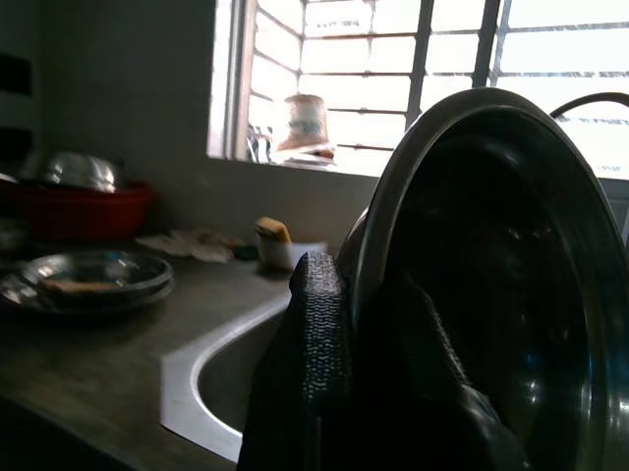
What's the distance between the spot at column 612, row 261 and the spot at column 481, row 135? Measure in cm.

Estimated: 7.9 cm.

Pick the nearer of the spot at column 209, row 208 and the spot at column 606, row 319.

The nearer one is the spot at column 606, row 319.

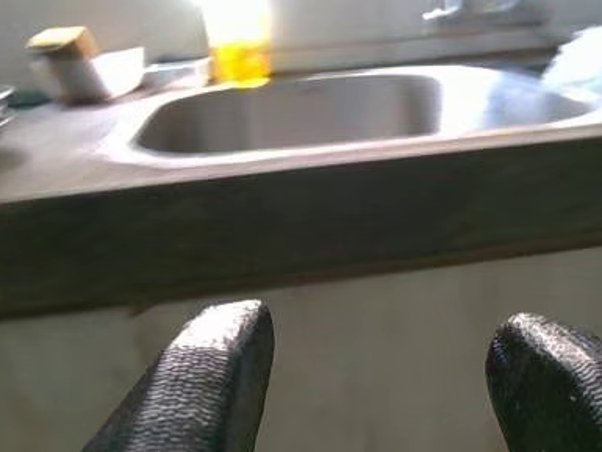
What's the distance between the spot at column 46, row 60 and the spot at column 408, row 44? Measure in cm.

Estimated: 49.6 cm.

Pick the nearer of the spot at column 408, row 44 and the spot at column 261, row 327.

The nearer one is the spot at column 261, row 327.

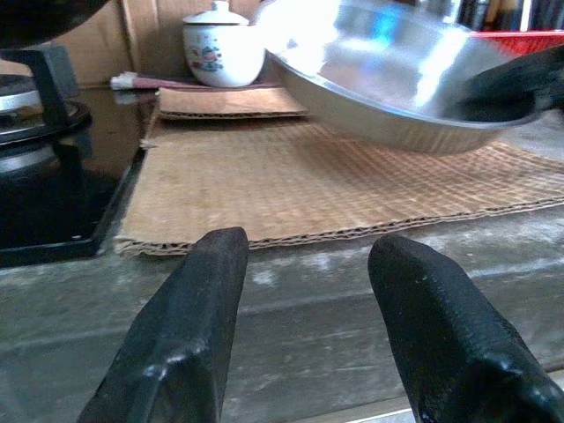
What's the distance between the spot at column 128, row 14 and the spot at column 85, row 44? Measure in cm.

Estimated: 7.9 cm.

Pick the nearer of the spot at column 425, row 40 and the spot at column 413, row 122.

The nearer one is the spot at column 413, row 122.

